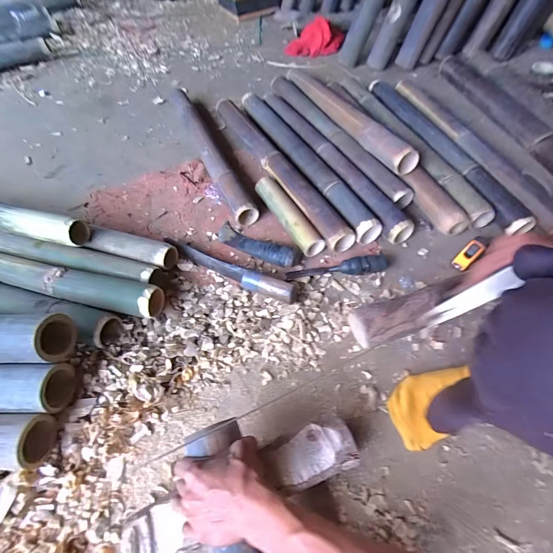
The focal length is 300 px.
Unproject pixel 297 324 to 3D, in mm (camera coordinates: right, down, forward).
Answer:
(38, 88, 552)

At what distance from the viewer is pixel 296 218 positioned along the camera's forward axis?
2.082 feet

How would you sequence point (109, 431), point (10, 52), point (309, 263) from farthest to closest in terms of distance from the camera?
1. point (10, 52)
2. point (309, 263)
3. point (109, 431)

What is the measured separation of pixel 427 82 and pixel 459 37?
0.16 metres

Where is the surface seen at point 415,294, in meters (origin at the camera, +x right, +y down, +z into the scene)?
(0.240, 0.031, 0.521)

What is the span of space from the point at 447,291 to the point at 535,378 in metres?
0.42

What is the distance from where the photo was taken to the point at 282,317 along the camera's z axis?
56.3 centimetres

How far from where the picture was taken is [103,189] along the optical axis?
0.80 metres

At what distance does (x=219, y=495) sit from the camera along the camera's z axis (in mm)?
304

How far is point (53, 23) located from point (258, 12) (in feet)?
3.25

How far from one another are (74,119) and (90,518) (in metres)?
1.14

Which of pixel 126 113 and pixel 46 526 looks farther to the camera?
pixel 126 113

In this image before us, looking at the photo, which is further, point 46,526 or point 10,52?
point 10,52

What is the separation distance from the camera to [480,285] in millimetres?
305

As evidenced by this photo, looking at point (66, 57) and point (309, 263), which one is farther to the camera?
point (66, 57)

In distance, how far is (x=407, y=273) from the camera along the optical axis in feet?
2.00

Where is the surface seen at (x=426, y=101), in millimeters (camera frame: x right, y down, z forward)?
(407, -475, 819)

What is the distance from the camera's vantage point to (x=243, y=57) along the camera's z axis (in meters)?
1.18

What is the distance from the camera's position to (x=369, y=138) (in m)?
0.71

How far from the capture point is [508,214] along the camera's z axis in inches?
24.44

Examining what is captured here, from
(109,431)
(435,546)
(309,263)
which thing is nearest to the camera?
(435,546)

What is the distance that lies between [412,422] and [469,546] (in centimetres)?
15.0

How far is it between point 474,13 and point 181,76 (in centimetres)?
99.1
